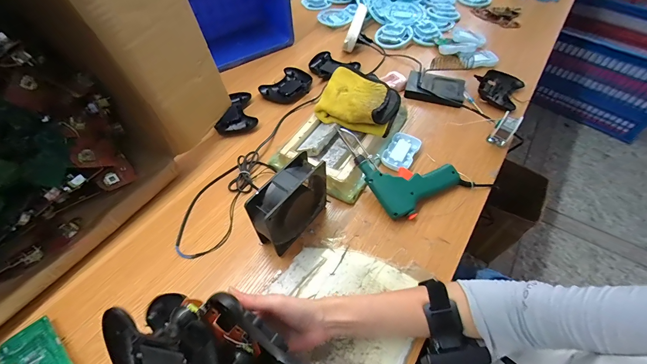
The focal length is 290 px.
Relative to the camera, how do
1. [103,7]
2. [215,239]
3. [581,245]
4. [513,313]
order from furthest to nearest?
[581,245] > [215,239] > [103,7] > [513,313]

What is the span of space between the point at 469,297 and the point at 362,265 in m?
0.152

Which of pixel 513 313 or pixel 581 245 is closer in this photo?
pixel 513 313

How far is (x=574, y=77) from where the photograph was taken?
1.691m

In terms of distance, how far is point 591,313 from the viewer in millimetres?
257

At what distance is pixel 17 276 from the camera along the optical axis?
15.61 inches

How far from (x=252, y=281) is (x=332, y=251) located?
12.7 centimetres

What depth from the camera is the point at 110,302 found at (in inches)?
15.66

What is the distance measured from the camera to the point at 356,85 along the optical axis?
1.940 ft

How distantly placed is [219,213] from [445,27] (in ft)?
2.743

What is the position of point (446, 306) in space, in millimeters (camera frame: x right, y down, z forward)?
(136, 138, 320)

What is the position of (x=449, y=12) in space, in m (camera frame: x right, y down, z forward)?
(0.393, -0.528, 0.895)

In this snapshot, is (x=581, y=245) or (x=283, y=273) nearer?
(x=283, y=273)

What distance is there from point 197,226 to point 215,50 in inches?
23.25

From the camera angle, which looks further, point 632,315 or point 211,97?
point 211,97

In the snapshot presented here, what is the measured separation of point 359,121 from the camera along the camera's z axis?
0.525 meters

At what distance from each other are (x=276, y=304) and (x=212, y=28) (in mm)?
782

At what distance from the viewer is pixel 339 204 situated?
0.499 meters

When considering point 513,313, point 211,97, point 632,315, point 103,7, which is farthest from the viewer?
point 211,97

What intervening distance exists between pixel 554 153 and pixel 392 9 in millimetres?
1380

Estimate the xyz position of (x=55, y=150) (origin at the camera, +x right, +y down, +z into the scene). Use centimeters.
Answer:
(-42.2, -5.0, 45.4)

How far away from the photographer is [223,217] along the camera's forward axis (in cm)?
48.1

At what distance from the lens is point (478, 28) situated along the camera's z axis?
0.923 metres
